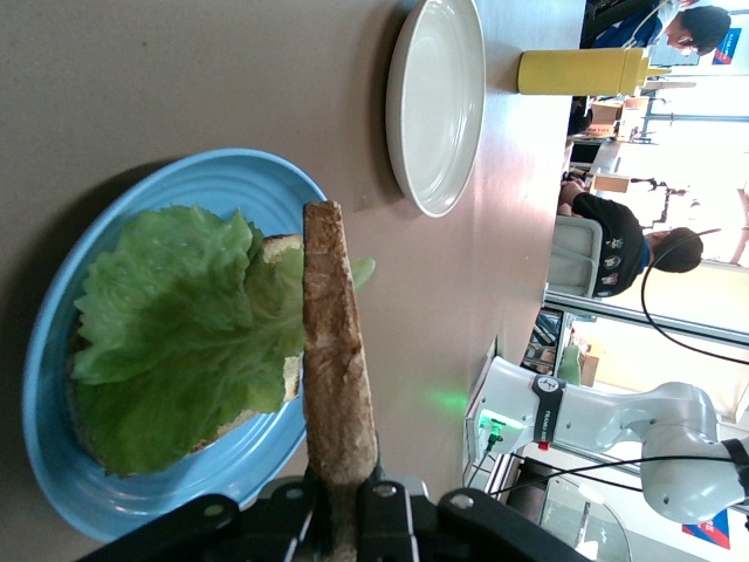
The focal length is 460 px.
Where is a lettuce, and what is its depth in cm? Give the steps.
Pixel: (176, 334)
Edge pixels: (186, 206), (186, 456)
Size in pixels = 456 - 206 = 250 px
Physical size ~ 11.4 cm
Distance from the camera = focal length * physical size / size in pixels = 460 * 11.4 / 250 = 21.0 cm
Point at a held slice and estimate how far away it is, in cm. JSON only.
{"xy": [335, 364], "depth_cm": 13.9}
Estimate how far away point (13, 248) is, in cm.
16.4
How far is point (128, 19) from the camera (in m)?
0.179
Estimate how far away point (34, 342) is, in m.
0.159
